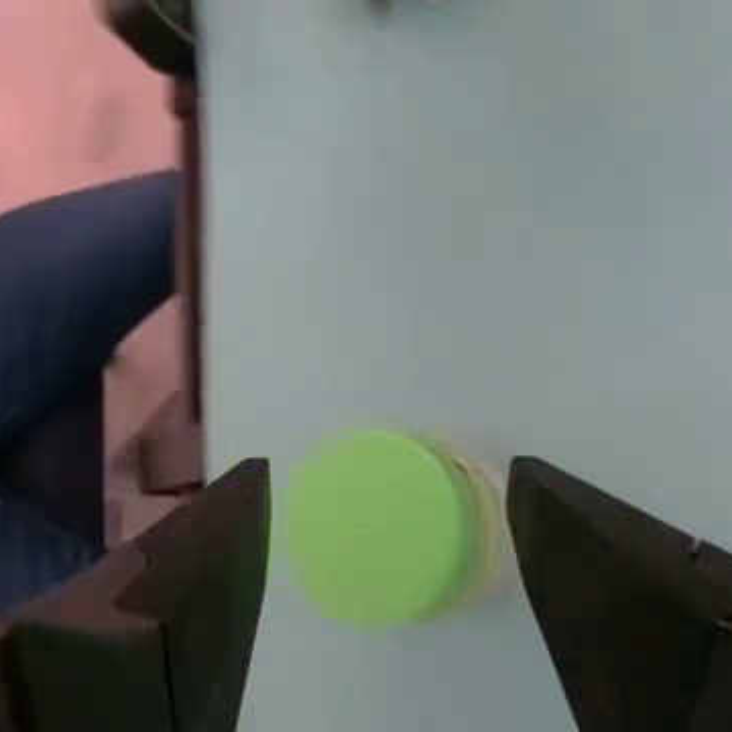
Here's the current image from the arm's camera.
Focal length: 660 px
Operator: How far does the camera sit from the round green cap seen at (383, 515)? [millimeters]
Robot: Its depth is about 143 mm.
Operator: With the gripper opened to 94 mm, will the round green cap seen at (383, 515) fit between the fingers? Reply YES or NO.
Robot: YES.
